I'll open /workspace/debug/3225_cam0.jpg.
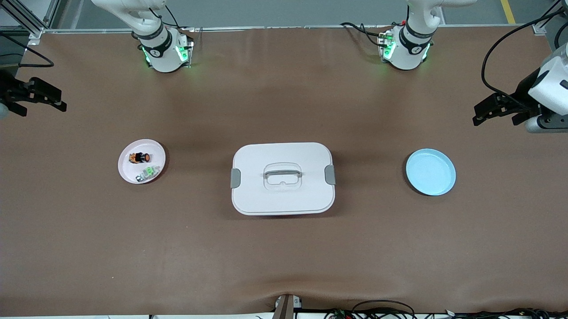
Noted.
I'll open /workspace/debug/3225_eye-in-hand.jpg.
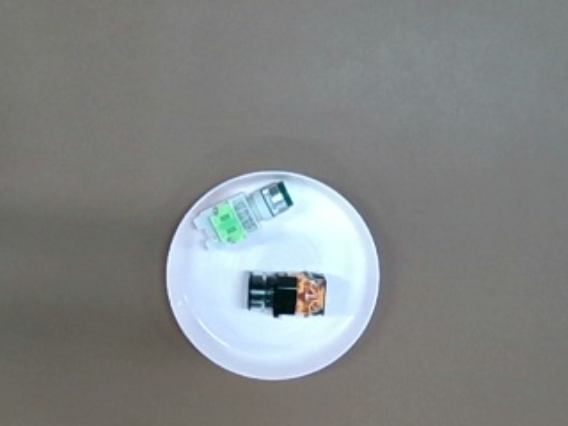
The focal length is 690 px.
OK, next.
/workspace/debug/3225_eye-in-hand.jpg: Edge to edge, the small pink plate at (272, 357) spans 18.6 centimetres.
